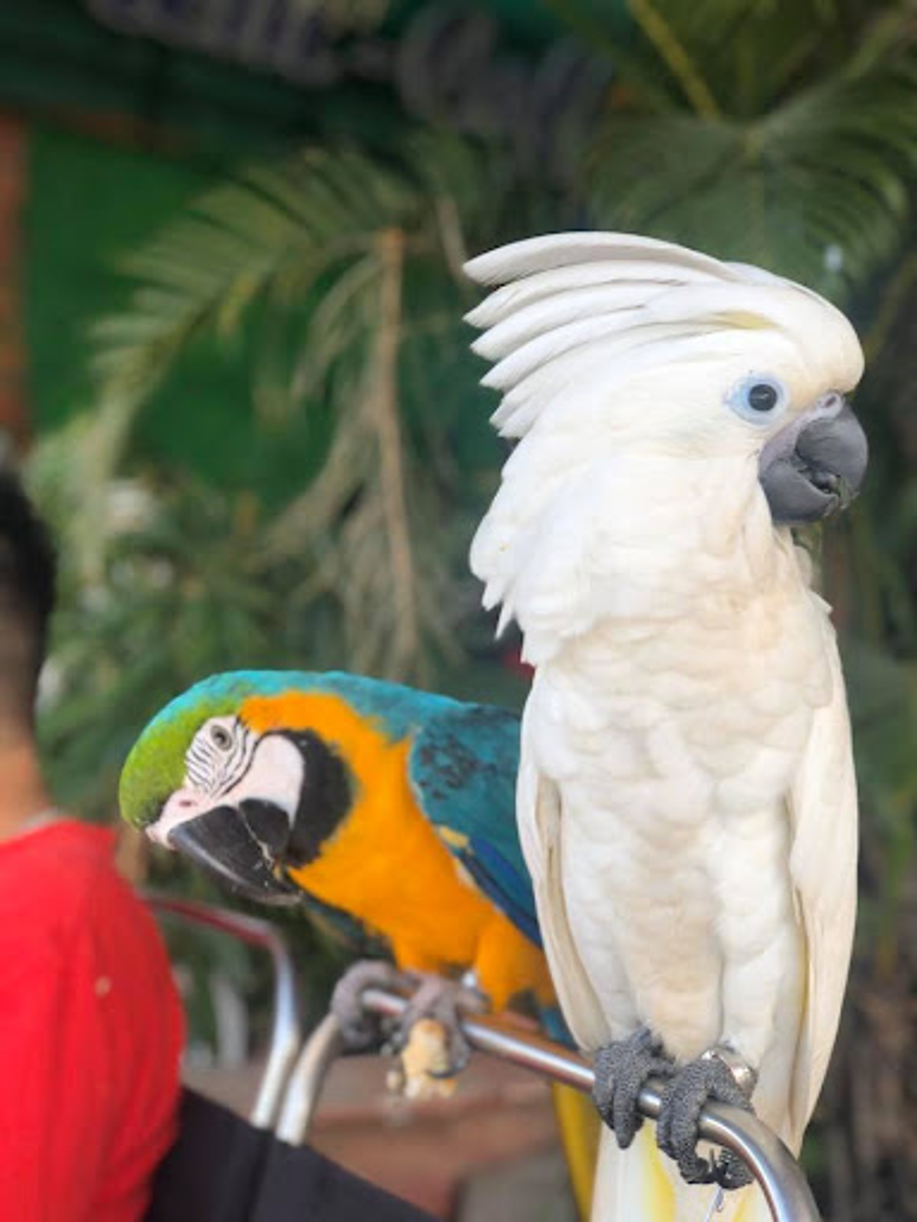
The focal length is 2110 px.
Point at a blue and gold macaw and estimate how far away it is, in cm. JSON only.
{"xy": [359, 819], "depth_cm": 99.5}
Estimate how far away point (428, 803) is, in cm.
99.1
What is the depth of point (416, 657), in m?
1.339
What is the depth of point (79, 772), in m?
1.414
